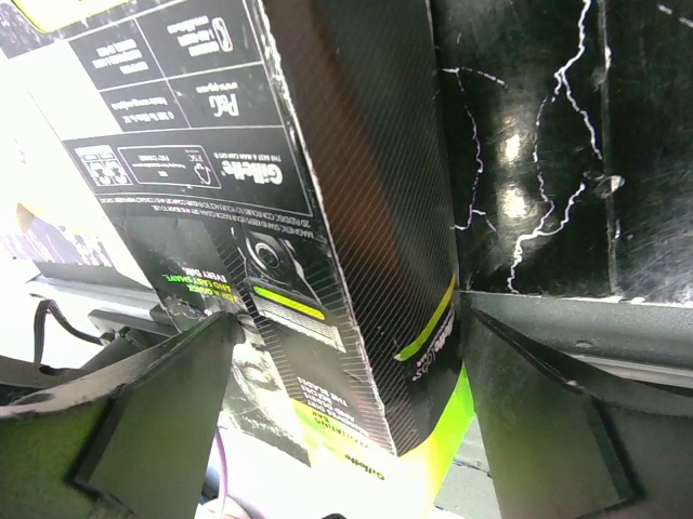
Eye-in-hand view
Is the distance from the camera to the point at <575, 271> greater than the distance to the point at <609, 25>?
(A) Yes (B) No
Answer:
(A) Yes
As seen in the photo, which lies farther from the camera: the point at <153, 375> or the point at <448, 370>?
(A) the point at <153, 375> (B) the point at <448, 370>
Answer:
(B) the point at <448, 370>
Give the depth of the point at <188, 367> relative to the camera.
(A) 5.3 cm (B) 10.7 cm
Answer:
(B) 10.7 cm
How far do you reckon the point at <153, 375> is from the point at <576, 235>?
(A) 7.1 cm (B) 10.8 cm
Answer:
(B) 10.8 cm
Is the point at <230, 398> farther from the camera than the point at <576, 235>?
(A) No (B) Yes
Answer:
(B) Yes
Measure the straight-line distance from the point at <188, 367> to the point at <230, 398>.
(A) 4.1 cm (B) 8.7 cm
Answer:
(B) 8.7 cm
